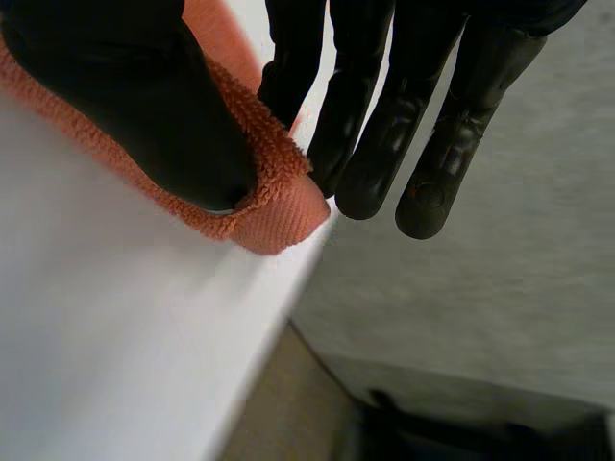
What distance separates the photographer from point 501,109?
1.960ft

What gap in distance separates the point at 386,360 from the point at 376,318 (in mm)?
205

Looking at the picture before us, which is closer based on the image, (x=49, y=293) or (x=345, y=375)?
(x=49, y=293)

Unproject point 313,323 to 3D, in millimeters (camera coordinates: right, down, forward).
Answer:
(30, 299, 1181)

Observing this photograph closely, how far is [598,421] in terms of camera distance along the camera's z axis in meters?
0.965

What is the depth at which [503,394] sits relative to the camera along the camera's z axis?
3.432 feet

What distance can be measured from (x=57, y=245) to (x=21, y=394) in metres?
0.064

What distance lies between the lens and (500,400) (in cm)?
106.8

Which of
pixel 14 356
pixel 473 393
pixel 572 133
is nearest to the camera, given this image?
pixel 14 356

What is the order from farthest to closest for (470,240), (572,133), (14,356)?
(470,240) → (572,133) → (14,356)

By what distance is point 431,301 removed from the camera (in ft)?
3.001

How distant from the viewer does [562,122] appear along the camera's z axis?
22.78 inches

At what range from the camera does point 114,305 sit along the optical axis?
189mm

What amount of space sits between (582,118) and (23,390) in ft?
2.344

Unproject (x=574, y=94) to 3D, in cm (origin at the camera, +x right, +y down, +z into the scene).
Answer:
(39.7, -19.6, 55.1)

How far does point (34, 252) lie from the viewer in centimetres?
15.8

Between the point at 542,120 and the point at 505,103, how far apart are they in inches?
2.47

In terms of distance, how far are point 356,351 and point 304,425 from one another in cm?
44.7

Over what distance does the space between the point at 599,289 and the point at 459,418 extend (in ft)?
2.266

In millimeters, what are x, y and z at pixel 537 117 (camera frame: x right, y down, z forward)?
(365, -172, 587)

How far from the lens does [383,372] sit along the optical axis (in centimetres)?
120.7

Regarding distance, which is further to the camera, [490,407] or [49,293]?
[490,407]

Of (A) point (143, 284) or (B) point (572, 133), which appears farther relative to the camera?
(B) point (572, 133)
